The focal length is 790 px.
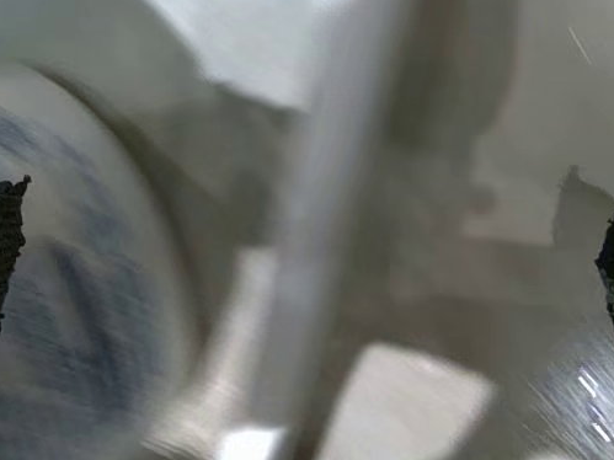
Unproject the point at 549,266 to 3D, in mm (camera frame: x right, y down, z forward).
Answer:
(45, 7, 153)

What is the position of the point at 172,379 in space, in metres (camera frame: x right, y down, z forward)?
(-0.028, 0.031, 0.164)

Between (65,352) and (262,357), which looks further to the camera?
(262,357)

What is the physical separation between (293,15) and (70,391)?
8.1cm

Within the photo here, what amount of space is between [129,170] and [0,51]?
1.53 inches

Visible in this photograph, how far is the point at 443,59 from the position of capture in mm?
147

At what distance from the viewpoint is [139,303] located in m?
0.158

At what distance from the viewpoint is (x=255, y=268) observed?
167 millimetres

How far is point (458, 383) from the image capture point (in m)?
0.164

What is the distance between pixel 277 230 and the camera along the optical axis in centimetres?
16.3

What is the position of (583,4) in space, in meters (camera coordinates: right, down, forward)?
(0.046, -0.037, 0.138)

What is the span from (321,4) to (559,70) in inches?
1.70

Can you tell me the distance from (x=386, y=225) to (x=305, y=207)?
0.016 m

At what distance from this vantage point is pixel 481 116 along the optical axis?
0.148m

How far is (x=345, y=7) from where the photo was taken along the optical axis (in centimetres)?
14.7

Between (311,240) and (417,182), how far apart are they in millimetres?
24

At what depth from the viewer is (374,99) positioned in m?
0.151

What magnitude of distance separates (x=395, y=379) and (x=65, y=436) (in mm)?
68

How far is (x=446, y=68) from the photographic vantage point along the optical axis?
147 mm
